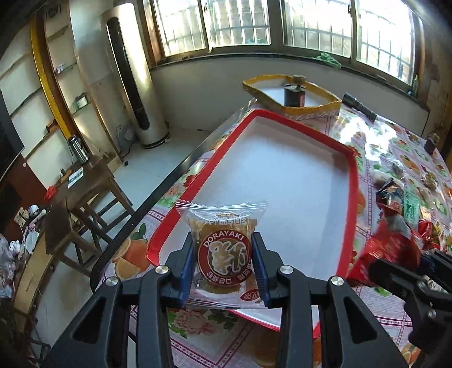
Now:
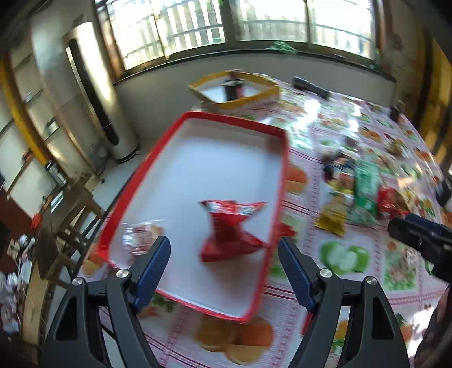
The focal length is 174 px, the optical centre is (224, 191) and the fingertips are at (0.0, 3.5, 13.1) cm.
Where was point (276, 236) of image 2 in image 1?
[348, 255]
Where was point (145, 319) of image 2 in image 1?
[197, 335]
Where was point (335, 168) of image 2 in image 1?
[388, 195]
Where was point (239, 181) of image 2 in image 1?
[310, 194]
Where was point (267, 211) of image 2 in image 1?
[336, 229]
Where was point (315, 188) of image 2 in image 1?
[370, 211]
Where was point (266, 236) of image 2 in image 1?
[335, 254]
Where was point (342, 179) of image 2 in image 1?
[394, 206]
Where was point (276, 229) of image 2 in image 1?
[346, 247]
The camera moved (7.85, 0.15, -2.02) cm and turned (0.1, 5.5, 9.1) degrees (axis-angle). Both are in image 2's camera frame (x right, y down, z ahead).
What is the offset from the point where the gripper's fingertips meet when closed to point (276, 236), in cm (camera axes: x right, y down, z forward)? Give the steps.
Same point in image 1: (348, 255)
Lens distortion: too large to triangulate
Depth ≈ 19.0 cm
Right of the camera ≈ 6.1 cm
Down from the camera ≈ 5.2 cm
Offset = (right, down, depth) − fingertips = (6.1, 5.2, 19.0) − (0.0, 3.5, 13.1) = (6.1, 1.7, 5.9) cm
Between the fingers? no
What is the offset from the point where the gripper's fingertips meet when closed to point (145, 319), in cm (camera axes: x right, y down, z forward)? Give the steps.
Same point in image 1: (197, 335)
Lens distortion: too large to triangulate
Depth ≈ 15.7 cm
Right of the camera ≈ -9.7 cm
Down from the camera ≈ 15.9 cm
Offset = (right, down, depth) − fingertips = (-9.7, 15.9, 15.7) − (0.0, 3.5, 13.1) = (-9.7, 12.4, 2.6) cm
Between the fingers? no
